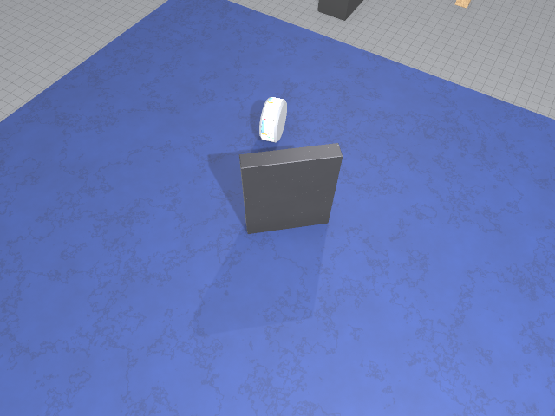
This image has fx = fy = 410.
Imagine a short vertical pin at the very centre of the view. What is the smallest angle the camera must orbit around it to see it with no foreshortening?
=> 57 deg
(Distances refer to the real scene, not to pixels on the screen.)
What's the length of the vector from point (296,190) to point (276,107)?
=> 219 mm
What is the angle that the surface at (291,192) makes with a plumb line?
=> 0 deg
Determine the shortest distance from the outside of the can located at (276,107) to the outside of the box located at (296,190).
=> 157 mm
